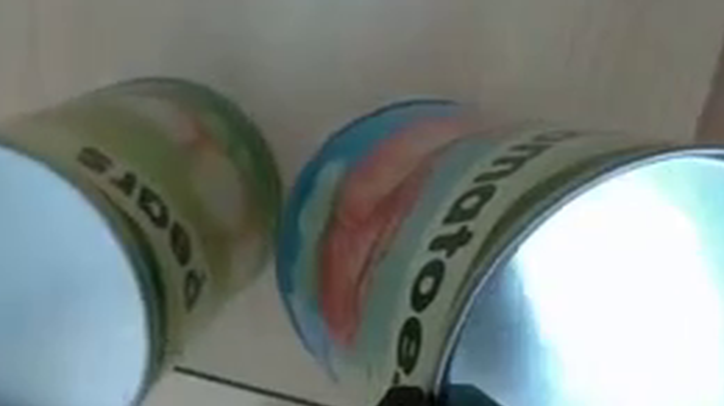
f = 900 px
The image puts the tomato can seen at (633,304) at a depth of 128 millimeters.
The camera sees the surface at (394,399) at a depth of 100 millimeters.
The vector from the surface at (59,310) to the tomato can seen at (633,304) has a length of 99 millimeters.
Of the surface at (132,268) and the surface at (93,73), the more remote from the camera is the surface at (93,73).
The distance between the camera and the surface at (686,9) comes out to 225 millimeters.
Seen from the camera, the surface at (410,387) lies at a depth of 104 millimeters.
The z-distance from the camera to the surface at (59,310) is 161 millimeters.
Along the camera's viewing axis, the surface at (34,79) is 251 millimeters out.
